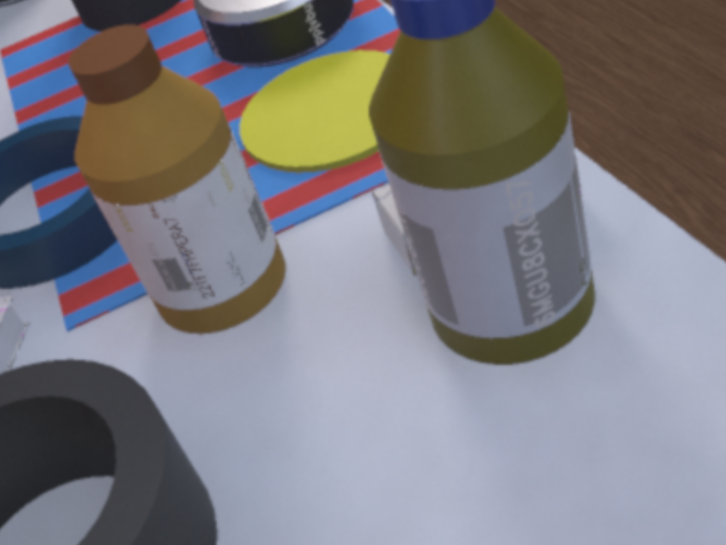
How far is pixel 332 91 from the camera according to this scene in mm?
515

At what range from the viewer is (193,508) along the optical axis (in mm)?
334

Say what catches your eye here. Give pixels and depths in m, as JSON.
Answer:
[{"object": "bottle", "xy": [173, 186], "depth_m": 0.369}]

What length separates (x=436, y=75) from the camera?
11.94 inches

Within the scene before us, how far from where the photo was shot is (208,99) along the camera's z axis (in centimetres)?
38.0

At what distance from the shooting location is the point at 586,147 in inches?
70.13

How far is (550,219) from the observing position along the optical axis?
33.4 cm

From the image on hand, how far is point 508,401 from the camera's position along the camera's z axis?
36.2 centimetres
